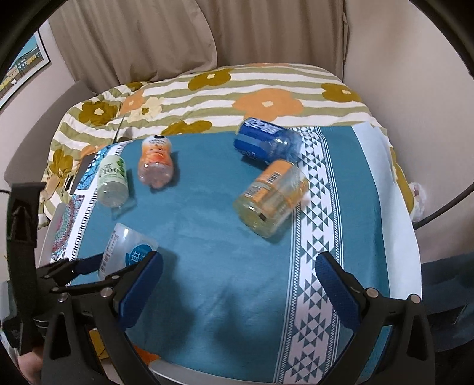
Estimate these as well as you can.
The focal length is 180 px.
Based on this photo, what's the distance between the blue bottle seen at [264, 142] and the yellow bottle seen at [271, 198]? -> Straight line: 9.0 centimeters.
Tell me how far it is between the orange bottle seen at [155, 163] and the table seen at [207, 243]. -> Roughly 14.2 centimeters.
